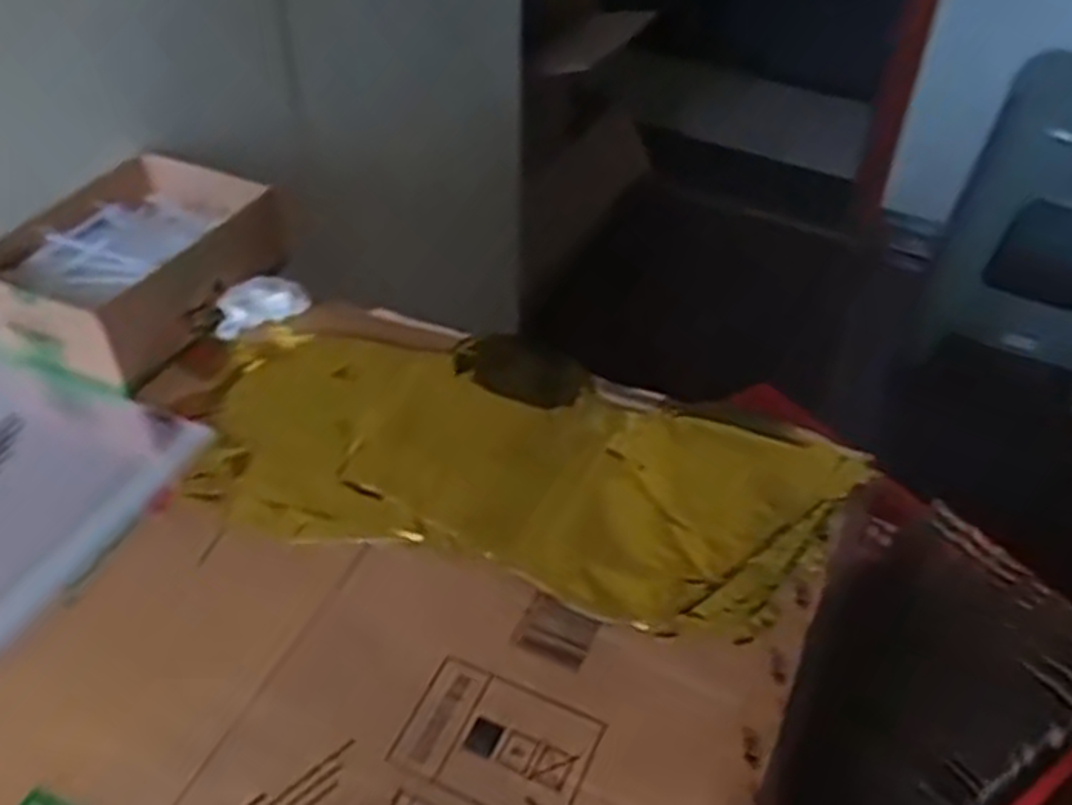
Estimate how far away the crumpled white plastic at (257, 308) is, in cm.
73.2
